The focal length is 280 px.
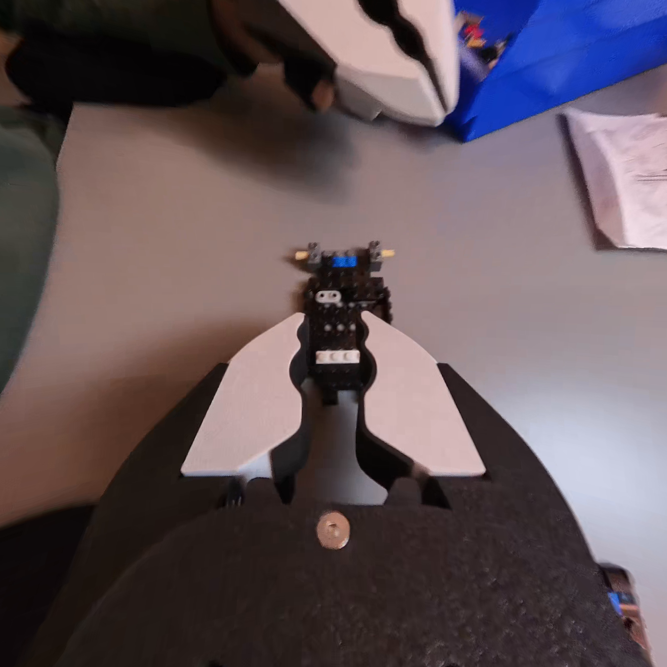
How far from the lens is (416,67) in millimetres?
127

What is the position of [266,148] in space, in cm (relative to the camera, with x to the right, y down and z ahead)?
(-5.4, -14.9, 22.5)

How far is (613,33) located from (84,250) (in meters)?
0.390

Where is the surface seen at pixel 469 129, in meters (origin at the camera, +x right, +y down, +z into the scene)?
(0.105, -0.157, 0.216)

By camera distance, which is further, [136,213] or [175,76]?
[175,76]

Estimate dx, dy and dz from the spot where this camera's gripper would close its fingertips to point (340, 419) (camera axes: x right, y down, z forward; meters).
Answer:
(0.004, 0.058, 0.018)

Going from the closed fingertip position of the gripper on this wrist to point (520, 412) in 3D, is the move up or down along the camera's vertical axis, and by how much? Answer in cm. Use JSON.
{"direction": "down", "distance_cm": 5.4}

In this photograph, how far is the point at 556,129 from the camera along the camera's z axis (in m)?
0.236

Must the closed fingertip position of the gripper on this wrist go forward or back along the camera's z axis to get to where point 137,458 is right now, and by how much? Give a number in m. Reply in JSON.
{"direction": "back", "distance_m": 0.079}

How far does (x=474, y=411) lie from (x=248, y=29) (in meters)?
0.199

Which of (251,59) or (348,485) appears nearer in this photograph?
(348,485)

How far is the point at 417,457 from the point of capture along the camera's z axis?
6.5cm

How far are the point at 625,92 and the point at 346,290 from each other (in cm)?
32.5

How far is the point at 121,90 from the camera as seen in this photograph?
0.229 m

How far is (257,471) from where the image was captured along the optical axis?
0.212ft

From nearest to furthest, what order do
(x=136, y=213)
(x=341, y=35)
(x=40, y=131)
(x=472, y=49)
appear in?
(x=341, y=35)
(x=136, y=213)
(x=40, y=131)
(x=472, y=49)

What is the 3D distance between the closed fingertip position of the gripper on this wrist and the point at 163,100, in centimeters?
25.2

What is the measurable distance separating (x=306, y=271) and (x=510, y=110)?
204mm

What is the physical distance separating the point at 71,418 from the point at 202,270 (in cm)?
11.3

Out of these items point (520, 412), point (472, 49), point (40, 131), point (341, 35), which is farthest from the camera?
point (472, 49)

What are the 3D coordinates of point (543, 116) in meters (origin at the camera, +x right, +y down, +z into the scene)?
(0.180, -0.187, 0.241)

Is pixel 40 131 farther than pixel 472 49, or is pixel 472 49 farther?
pixel 472 49

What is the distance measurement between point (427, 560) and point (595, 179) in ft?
0.941

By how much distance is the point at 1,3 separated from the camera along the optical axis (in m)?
0.215

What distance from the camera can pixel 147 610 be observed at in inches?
1.61

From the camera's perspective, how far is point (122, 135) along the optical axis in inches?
8.94

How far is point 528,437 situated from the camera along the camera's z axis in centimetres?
16.0
